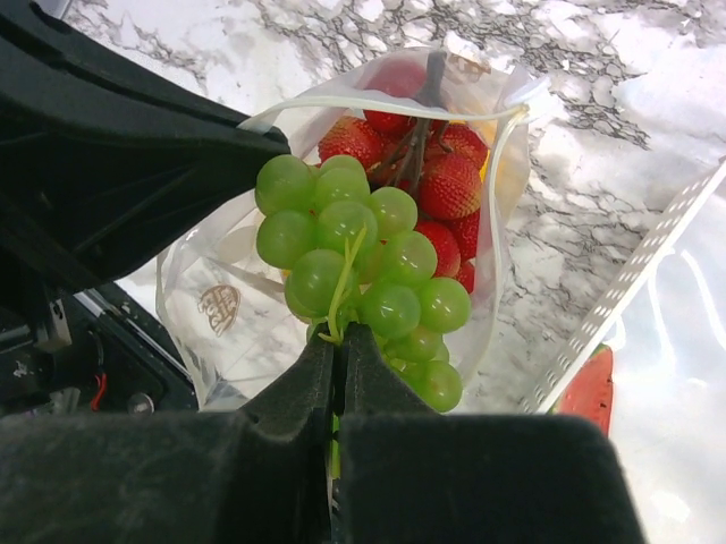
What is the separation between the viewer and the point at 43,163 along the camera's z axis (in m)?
0.110

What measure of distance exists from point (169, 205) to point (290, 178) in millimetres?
44

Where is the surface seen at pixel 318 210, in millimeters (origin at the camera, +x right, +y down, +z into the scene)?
(-16, -21, 144)

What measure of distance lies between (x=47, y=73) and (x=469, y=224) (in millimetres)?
211

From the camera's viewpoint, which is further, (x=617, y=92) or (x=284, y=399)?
(x=617, y=92)

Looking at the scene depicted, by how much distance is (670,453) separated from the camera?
338 mm

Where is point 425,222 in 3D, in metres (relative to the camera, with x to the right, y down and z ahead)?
(0.033, -0.030, 0.251)

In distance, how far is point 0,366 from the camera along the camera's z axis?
0.339 m

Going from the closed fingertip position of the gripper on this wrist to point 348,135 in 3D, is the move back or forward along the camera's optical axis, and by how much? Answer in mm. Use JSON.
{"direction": "forward", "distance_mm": 89}

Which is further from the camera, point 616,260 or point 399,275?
point 616,260

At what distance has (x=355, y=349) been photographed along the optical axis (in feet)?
0.376

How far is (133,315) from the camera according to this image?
457 mm

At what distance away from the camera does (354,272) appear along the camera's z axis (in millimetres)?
131

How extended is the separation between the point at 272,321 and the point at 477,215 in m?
0.232

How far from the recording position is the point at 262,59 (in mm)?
414

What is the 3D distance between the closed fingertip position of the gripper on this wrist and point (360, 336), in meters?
0.022

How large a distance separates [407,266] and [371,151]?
0.391ft

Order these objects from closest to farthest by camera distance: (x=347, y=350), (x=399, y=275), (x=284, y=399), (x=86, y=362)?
(x=284, y=399), (x=347, y=350), (x=399, y=275), (x=86, y=362)

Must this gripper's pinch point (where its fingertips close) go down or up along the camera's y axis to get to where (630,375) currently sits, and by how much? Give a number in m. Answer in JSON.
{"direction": "down", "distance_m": 0.059}

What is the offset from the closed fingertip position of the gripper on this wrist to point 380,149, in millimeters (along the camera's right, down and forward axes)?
(13, -88, 92)

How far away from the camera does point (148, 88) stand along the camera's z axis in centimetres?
12.3

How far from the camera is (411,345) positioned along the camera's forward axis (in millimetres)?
147

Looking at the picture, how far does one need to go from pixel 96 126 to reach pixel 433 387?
4.71 inches

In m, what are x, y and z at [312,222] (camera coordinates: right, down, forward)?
(-0.017, -0.016, 0.138)

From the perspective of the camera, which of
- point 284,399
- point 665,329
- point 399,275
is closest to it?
point 284,399

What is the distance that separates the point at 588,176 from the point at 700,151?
7.9 cm
